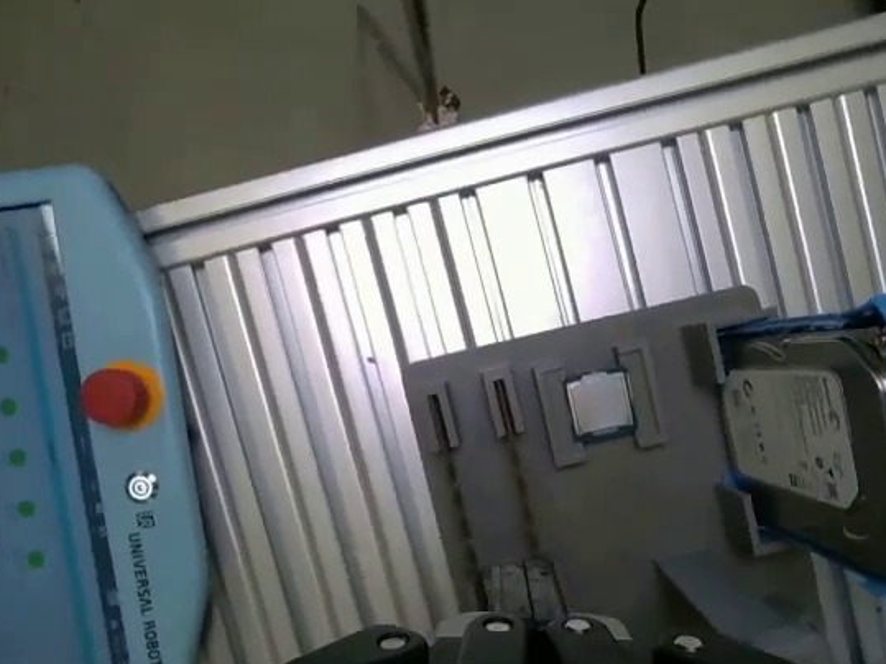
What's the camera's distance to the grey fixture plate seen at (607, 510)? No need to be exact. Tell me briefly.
Somewhere near 37 centimeters.
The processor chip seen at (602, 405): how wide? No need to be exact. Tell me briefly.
About 3 centimeters.
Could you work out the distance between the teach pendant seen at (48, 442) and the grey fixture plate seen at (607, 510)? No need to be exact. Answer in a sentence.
They're about 31 centimeters apart.
